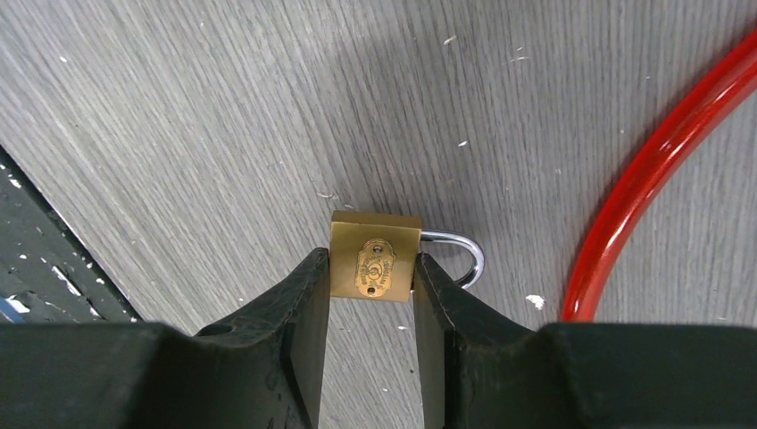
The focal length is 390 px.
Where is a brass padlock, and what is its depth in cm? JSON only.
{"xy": [374, 239], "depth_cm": 13.6}
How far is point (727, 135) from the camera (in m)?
0.129
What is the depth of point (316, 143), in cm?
14.1
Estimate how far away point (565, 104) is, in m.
0.128
